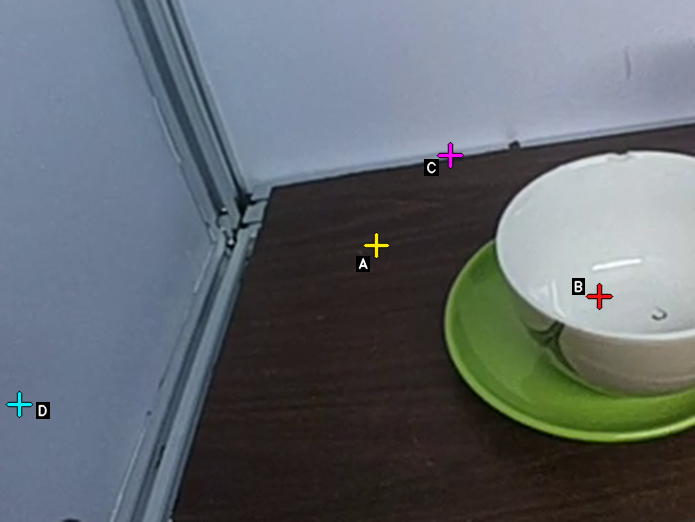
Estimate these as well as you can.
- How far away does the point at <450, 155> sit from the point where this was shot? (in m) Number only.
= 0.493
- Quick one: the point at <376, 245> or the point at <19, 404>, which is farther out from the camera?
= point at <376, 245>
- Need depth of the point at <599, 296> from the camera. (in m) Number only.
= 0.291
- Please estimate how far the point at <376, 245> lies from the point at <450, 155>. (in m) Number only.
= 0.130
